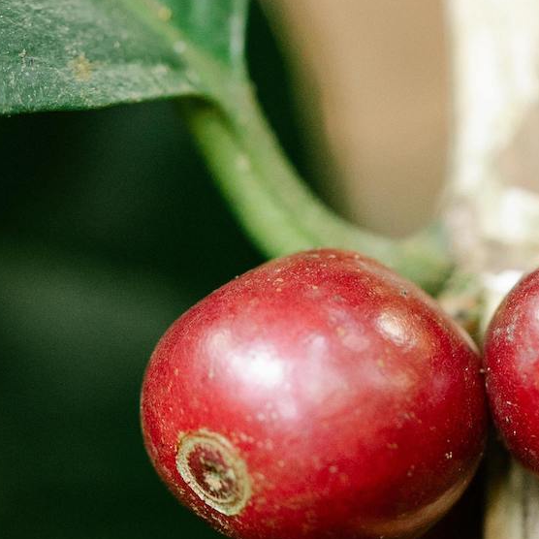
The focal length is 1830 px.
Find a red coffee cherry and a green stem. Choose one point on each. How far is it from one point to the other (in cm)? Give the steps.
Red coffee cherry: at (315, 408), depth ≈ 7.2 cm
Green stem: at (290, 195), depth ≈ 8.9 cm
Gap in the image plane ≈ 0.9 cm
Depth gap = 8.9 - 7.2 = 1.7 cm
Distance = sqrt(gap in the image plane^2 + depth gap^2) = sqrt(0.9^2 + 1.7^2) = 1.9 cm
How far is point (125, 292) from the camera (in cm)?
11.6
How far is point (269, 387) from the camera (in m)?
0.072
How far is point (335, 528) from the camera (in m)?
0.073
